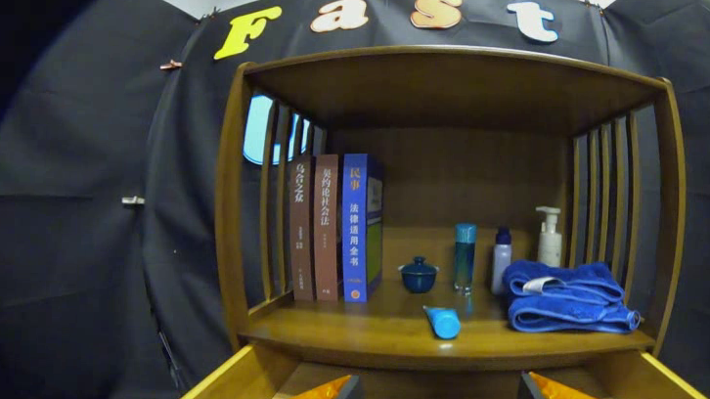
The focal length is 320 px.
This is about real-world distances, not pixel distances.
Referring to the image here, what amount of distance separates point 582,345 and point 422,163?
1.645 feet

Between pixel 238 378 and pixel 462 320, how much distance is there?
0.312 m

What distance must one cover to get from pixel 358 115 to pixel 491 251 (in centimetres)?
41.1

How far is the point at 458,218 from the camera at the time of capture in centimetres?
63.0

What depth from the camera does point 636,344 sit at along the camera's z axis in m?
0.224

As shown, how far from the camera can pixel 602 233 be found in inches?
15.99

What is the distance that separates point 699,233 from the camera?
48.7 cm

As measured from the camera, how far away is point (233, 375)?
11.66 inches

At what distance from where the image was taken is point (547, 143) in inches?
23.33

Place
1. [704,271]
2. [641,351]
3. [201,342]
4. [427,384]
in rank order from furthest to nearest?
[201,342] → [704,271] → [427,384] → [641,351]

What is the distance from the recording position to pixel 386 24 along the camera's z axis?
3.594ft

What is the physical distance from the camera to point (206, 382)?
0.255 metres

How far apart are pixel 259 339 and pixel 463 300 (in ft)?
1.093

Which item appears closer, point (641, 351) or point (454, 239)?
point (641, 351)

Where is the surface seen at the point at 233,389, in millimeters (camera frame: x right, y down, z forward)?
(-158, 228, 285)

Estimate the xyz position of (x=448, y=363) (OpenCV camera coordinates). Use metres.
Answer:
(0.091, 0.198, 0.286)

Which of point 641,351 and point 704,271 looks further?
point 704,271
